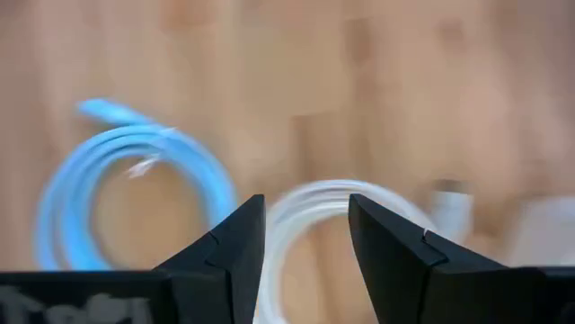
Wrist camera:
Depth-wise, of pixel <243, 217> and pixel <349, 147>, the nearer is pixel <243, 217>.
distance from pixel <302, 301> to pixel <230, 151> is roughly 0.122 m
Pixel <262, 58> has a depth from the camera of 0.216 m.
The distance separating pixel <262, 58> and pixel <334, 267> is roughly 0.162 m.
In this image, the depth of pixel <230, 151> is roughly 0.216 m.
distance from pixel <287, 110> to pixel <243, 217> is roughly 0.142 m
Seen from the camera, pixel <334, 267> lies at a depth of 0.214 m.
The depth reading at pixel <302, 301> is 0.215 m.
